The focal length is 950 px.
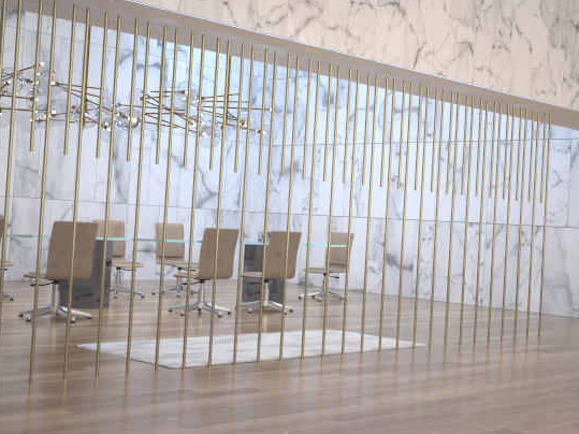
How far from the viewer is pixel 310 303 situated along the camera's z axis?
13185 millimetres

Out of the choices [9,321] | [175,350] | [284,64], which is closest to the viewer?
[175,350]

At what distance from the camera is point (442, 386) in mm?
6784

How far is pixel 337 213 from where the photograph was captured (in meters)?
16.5

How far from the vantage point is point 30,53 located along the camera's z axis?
47.6 feet

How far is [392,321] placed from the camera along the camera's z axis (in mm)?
11225

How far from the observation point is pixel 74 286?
36.0ft

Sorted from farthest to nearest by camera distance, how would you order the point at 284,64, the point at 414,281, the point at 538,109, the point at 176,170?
the point at 176,170 → the point at 414,281 → the point at 538,109 → the point at 284,64

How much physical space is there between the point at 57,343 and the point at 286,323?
3027 mm

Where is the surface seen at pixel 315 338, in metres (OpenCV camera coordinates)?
(0.25, 1.15, 8.99)

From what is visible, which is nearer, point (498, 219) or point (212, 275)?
point (212, 275)

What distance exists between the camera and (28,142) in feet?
47.7

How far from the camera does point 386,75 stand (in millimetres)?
8687

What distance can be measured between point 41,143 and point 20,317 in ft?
17.9

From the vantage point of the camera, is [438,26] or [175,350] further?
[438,26]

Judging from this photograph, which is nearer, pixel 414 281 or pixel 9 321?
pixel 9 321

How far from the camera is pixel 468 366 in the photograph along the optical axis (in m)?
7.81

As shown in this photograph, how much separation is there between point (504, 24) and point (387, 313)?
4.50 m

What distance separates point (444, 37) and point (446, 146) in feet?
20.9

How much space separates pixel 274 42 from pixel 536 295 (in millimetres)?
7520

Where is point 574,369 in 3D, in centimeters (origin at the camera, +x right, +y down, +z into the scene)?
(242, 129, 798)

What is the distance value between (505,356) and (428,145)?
691cm

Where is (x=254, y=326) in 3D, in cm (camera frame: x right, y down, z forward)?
(-37, 114, 1005)
